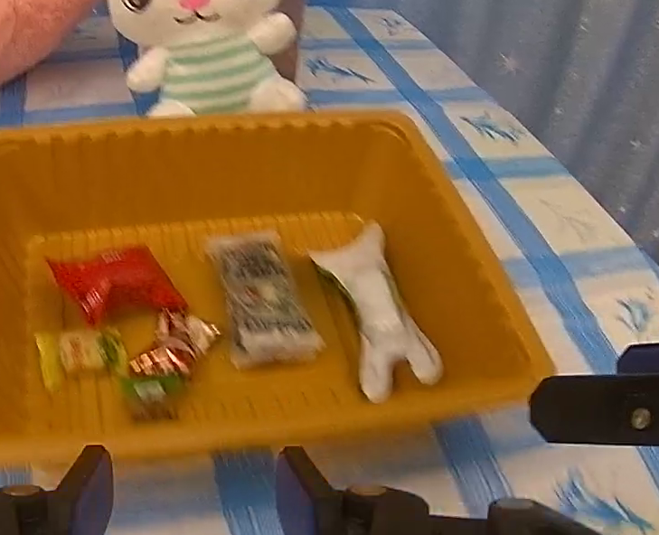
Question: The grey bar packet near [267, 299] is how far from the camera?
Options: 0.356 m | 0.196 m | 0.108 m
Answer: 0.356 m

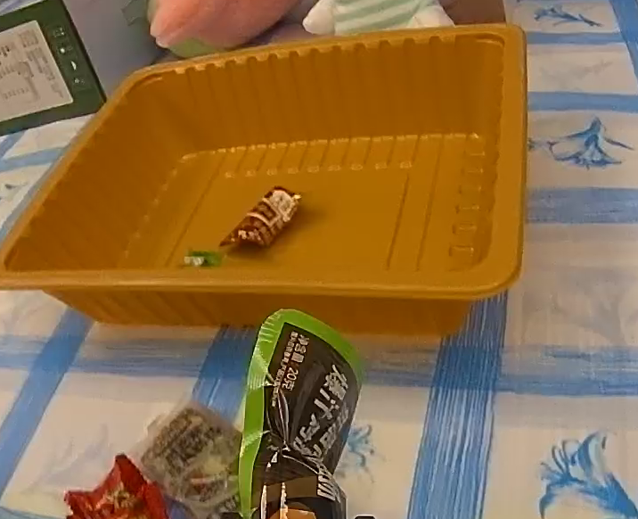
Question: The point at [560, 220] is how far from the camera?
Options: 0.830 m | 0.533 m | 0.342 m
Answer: 0.342 m

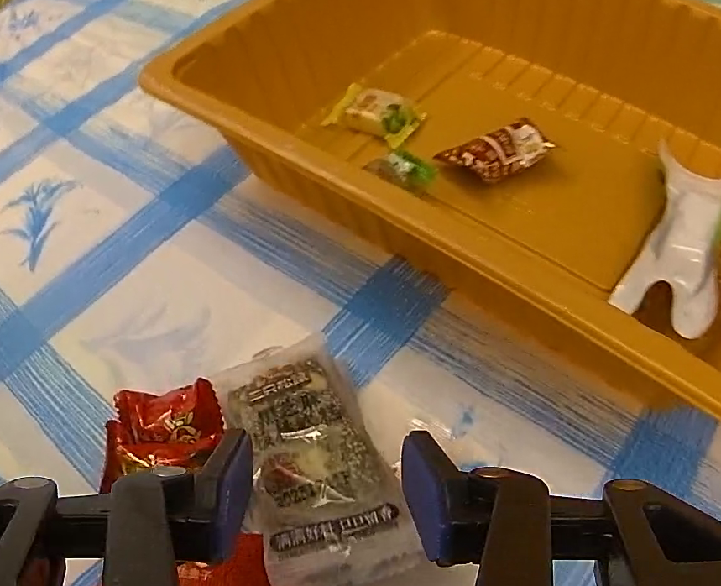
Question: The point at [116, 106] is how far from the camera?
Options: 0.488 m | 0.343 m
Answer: 0.343 m

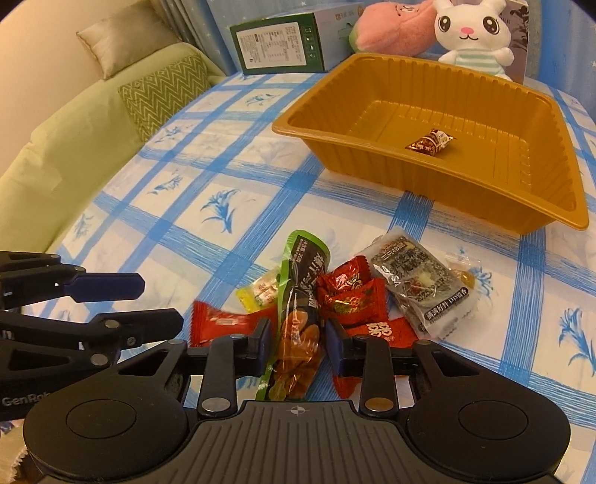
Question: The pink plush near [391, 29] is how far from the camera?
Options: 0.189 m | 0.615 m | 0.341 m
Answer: 0.341 m

